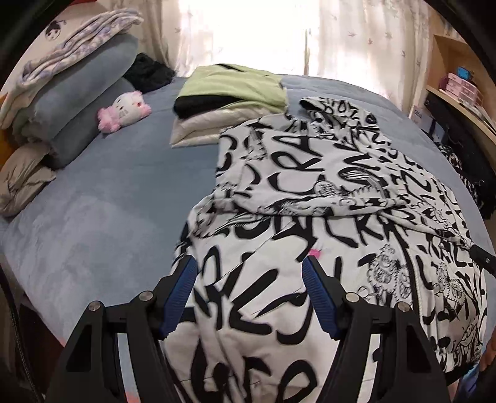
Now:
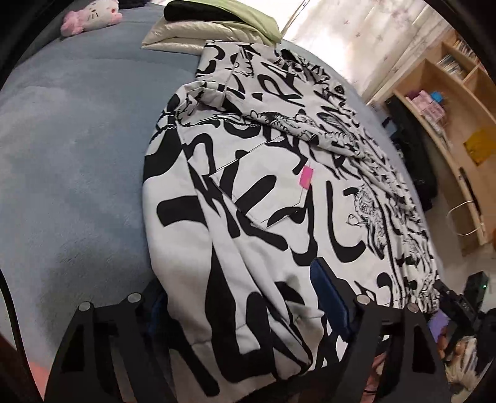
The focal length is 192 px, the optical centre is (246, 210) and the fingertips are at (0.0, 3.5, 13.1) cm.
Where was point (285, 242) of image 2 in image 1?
[270, 328]
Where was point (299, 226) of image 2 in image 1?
[299, 308]
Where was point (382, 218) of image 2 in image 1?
[409, 275]
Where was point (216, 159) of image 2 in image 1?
[223, 268]
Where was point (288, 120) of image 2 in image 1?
[296, 203]
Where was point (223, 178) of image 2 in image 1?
[227, 282]
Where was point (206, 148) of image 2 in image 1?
[216, 259]
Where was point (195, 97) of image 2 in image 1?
[207, 211]
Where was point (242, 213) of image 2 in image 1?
[236, 309]
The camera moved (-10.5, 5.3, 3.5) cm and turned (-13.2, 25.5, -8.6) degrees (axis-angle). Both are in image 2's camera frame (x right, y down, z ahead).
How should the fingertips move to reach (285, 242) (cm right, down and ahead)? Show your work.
Same point in image 1: (270, 328)
Lens distortion: noticeable, but triangulation still works here
Without the rotation = (270, 328) rotated by (13.2, -25.5, 8.6) degrees = (170, 274)
Shift in x = 170 - 285 = -115 px
Pixels from centre = 170 - 246 = -76 px
Depth = (focal length * move right - pixels from centre * move ahead) / shift = (192 * (-10.5) - (-76) * 3.5) / (-115) = (-2016 - (-266)) / (-115) = -1750 / (-115) = 15.2 cm
Right of the camera = (x - centre x) * depth / focal length = (285 - 246) * 15.2 / 192 = 3.1 cm
Down from the camera = (y - centre y) * depth / focal length = (242 - 210) * 15.2 / 192 = 2.5 cm
Offset = (right, down, depth) - fingertips = (3.1, 2.5, 15.2) - (0.0, 3.5, 13.1) = (3.1, -1.0, 2.1) cm
If I closed now, would that point be between the fingertips? no
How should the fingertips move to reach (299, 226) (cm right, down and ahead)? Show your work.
Same point in image 1: (299, 308)
Lens distortion: noticeable, but triangulation still works here
Without the rotation = (299, 308) rotated by (13.2, -25.5, 8.6) degrees = (200, 256)
Shift in x = 200 - 299 = -99 px
Pixels from centre = 200 - 246 = -46 px
Depth = (focal length * move right - pixels from centre * move ahead) / shift = (192 * (-10.5) - (-46) * 3.5) / (-99) = (-2016 - (-161)) / (-99) = -1855 / (-99) = 18.7 cm
Right of the camera ~ 5.4 cm
Down from the camera ~ 1.5 cm
Offset = (right, down, depth) - fingertips = (5.4, 1.5, 18.7) - (0.0, 3.5, 13.1) = (5.4, -2.0, 5.6) cm
If I closed now, would that point be between the fingertips? no
